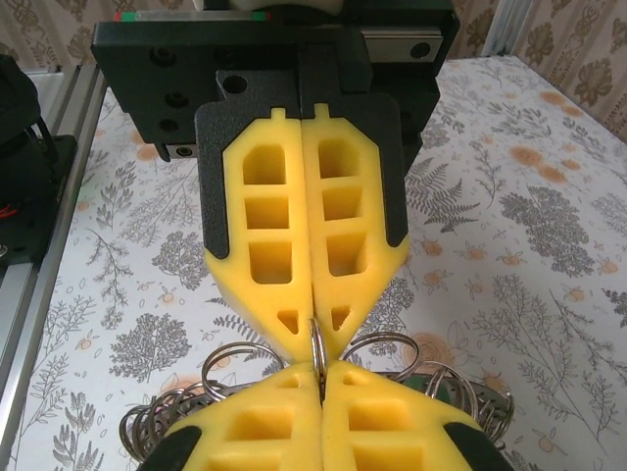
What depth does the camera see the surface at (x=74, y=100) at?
Looks like 55.2 centimeters.
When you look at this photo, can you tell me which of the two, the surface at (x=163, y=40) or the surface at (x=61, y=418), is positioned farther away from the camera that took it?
The surface at (x=61, y=418), I'd say.
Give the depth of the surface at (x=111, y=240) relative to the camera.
It's about 38.2 centimeters away.
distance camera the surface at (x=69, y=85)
57.8 centimeters.
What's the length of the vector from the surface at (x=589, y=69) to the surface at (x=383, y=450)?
Best guess: 74.7 centimeters.
